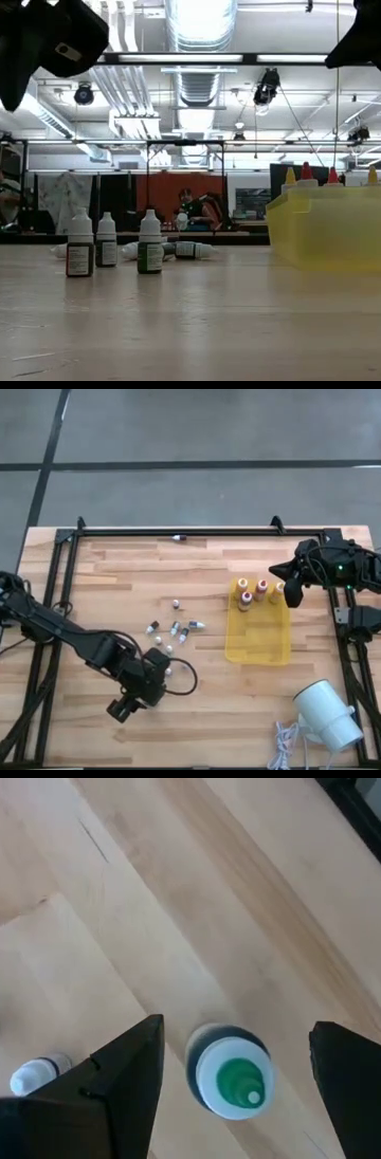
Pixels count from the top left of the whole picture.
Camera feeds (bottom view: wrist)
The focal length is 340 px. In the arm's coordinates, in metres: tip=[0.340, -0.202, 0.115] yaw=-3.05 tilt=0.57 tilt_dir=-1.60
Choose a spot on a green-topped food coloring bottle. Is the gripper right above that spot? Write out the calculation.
Green-topped food coloring bottle: pixel (230, 1080)
Where the gripper would land: (236, 1032)
Offset right in the picture: about -0.002 m
Offset up in the picture: about -0.016 m
Picture right, in the arm's axes = (cos(yaw), sin(yaw)) = (cos(-3.05), sin(-3.05)) = (-0.996, -0.091)
Picture up, in the arm's axes = (-sin(yaw), cos(yaw)) = (0.091, -0.996)
Move = offset right * picture right + offset up * picture up = -0.002 * (-0.996, -0.091) + (-0.016) * (0.091, -0.996) = (0.001, 0.016) m
New position = tip + move = (0.340, -0.202) + (0.001, 0.016) = (0.341, -0.186) m
Distance to move = sqrt(0.001^2 + 0.016^2) = 0.016 m
Lined up (within 0.02 m)? 0.016 < 0.02, so yes
